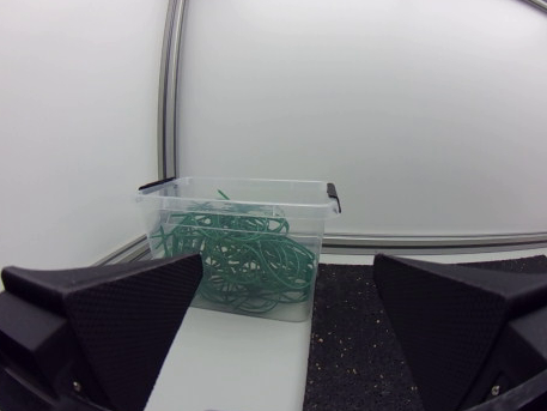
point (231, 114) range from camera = 61.8 centimeters.
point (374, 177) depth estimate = 59.4 centimeters.
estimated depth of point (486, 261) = 45.2 centimeters.
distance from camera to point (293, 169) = 62.3 centimeters.
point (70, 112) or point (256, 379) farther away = Point (70, 112).
